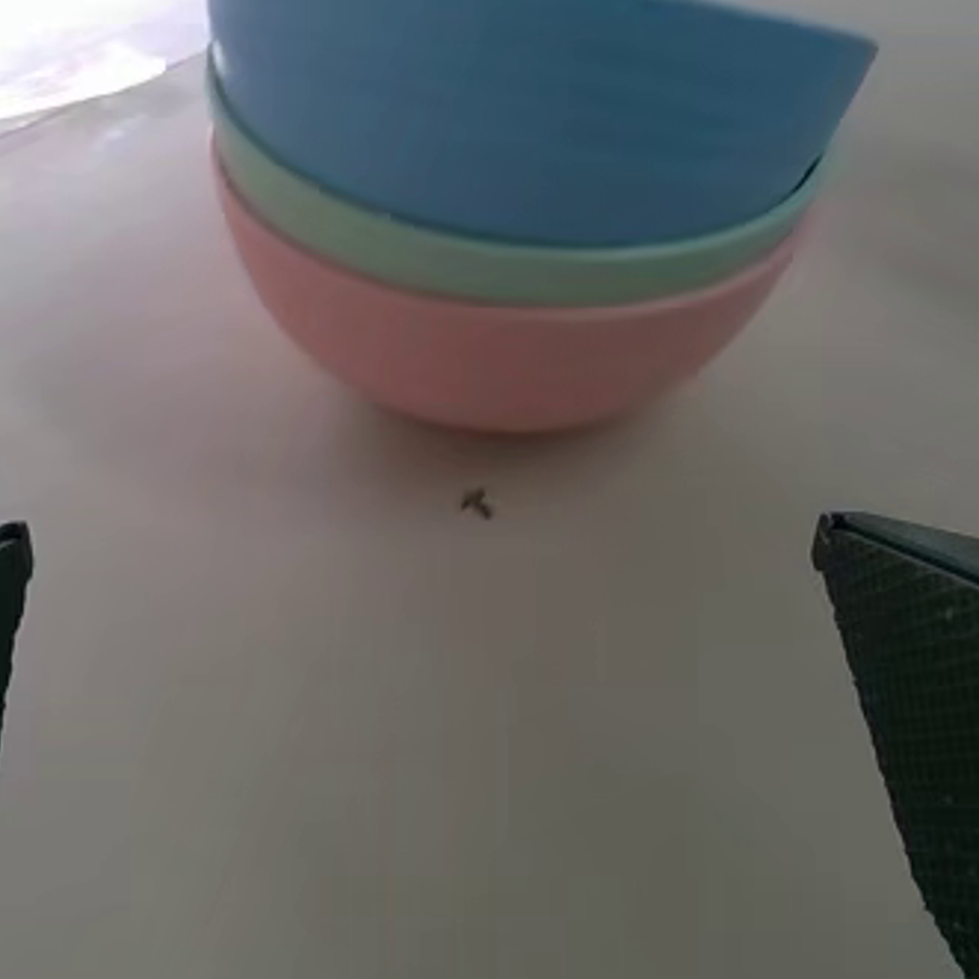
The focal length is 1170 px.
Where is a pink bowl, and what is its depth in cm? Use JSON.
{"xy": [448, 362], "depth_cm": 22.1}
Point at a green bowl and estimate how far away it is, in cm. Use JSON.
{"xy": [400, 255], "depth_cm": 20.5}
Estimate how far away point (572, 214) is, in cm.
19.1
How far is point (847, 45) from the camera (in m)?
0.184
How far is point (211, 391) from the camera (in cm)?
27.5
